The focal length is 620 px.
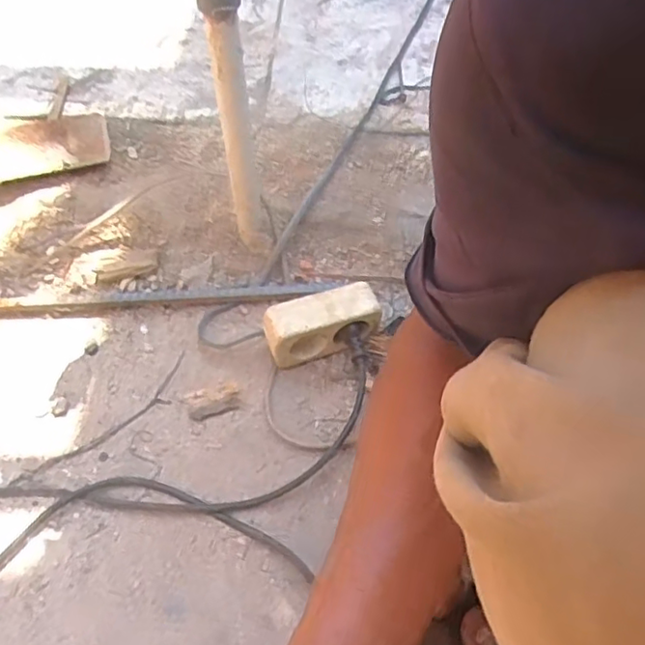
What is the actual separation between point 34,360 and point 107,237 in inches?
5.74

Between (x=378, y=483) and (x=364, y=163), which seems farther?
(x=364, y=163)

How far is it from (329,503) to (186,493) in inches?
4.81

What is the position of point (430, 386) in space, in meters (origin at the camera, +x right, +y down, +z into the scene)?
(0.060, 0.036, 0.347)

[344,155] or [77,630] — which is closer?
[77,630]

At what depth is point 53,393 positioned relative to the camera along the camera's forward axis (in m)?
0.576

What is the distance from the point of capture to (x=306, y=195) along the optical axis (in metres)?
0.643

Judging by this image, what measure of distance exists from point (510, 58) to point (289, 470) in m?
0.442

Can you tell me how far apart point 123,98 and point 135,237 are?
170mm

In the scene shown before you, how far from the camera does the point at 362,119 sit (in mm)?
676

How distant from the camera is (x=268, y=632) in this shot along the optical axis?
473mm

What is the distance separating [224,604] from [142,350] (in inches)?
9.79

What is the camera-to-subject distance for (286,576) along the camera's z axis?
0.492 meters

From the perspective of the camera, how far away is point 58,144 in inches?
25.18

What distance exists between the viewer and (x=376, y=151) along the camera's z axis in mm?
666

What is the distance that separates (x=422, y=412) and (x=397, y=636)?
11.5 cm

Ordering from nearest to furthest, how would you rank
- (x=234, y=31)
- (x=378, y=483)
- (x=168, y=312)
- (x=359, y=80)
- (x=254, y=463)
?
(x=378, y=483) → (x=234, y=31) → (x=254, y=463) → (x=168, y=312) → (x=359, y=80)

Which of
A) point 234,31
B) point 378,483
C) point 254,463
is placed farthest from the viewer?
point 254,463

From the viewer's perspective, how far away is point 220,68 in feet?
1.557

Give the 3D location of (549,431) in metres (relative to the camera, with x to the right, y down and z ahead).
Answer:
(0.052, 0.025, 0.141)

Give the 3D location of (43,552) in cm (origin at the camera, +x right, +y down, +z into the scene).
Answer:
(-22.5, 18.6, 50.0)

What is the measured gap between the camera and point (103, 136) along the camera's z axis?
651 mm

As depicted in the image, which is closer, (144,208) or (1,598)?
(1,598)
